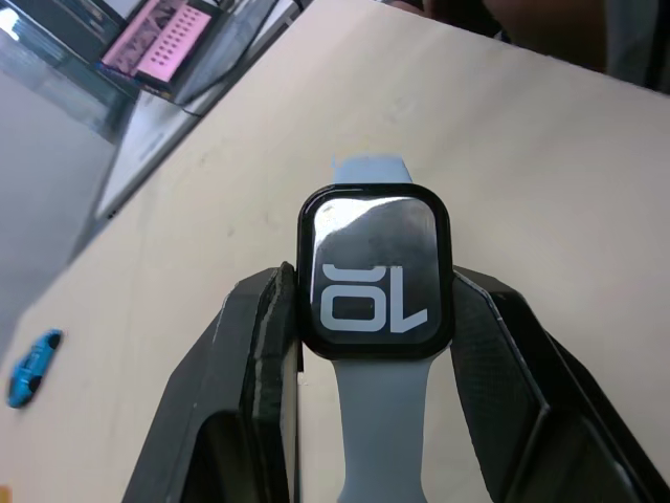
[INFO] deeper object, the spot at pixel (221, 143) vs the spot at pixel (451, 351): The spot at pixel (221, 143).
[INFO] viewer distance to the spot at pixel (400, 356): 0.084 m.
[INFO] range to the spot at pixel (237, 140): 0.497 m.
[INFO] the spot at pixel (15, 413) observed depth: 0.499 m.
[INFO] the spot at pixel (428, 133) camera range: 0.256 m.
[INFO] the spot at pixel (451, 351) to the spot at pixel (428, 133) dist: 0.191 m.
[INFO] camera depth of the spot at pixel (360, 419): 0.087 m.
